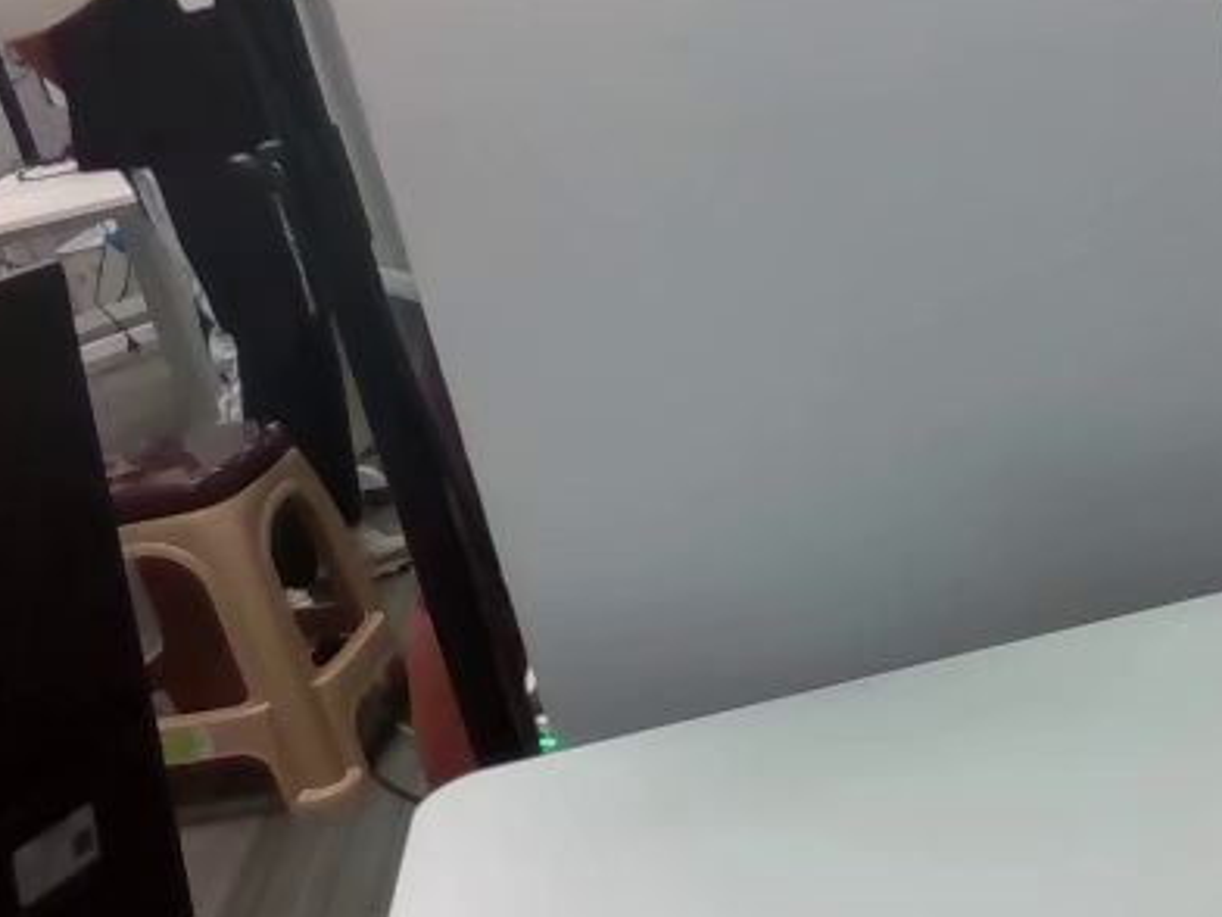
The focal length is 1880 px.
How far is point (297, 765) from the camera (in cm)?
267.7
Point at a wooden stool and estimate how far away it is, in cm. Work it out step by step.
Location: (254, 690)
Edge pixels: (224, 425), (303, 807)
Span in the image = √((303 − 224)² + (807 − 425)²) = 390 px
Actual span ≈ 54.9 cm
Depth = focal length × actual span / span in the image = 1880 × 54.9 / 390 = 264.6 cm
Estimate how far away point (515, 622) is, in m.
0.970
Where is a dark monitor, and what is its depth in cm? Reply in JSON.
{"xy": [10, 846], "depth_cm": 88.0}
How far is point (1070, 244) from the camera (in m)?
0.881
